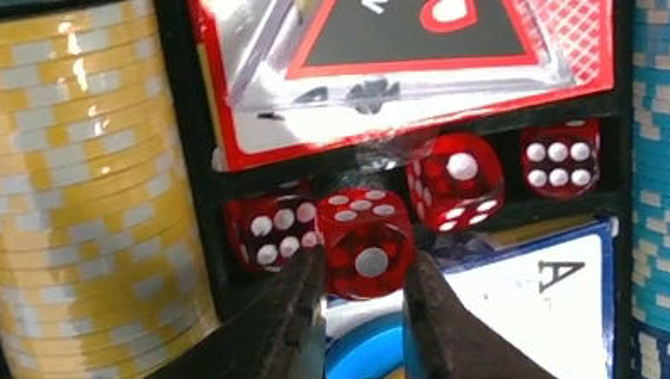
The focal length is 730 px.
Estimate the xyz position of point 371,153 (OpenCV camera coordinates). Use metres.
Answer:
(0.008, -0.008, 0.157)

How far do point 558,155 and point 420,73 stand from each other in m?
0.049

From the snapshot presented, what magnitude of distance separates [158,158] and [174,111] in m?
0.015

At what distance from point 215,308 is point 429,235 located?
52 millimetres

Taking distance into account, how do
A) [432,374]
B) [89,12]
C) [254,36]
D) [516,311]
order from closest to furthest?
1. [432,374]
2. [89,12]
3. [254,36]
4. [516,311]

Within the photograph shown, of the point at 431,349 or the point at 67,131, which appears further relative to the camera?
the point at 67,131

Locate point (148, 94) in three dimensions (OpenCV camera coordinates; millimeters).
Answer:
(-32, -16, 127)

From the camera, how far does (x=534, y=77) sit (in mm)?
149

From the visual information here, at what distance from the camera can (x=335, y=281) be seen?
5.62 inches

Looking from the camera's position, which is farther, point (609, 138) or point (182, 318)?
point (609, 138)

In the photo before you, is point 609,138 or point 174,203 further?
point 609,138

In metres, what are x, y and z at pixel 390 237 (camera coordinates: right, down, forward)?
(0.011, 0.009, 0.141)

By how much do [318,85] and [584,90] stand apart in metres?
0.066

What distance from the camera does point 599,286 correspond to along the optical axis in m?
0.182

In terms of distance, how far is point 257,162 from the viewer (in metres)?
0.148

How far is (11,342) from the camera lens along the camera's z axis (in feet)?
0.439

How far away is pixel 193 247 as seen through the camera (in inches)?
5.53

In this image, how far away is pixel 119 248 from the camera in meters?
0.127

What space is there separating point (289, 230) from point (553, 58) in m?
0.066

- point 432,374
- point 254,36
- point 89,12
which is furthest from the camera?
point 254,36

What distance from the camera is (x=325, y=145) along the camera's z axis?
151 mm

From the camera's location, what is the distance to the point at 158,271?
13.2 centimetres

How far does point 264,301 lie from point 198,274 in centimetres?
3.4
